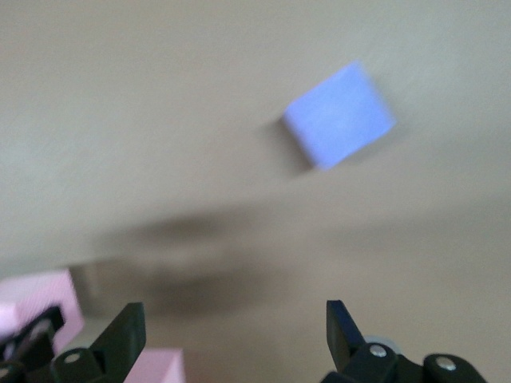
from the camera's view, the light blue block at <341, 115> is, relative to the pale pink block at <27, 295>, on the right.
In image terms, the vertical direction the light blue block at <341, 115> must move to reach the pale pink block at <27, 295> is down.
